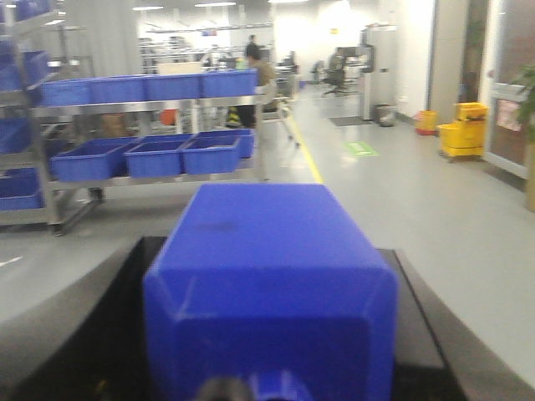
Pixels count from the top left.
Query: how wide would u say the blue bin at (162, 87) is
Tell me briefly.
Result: roughly 0.14 meters
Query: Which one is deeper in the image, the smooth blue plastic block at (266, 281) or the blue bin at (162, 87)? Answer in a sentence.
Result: That's the blue bin.
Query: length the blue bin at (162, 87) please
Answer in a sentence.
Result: It's about 0.30 meters long.
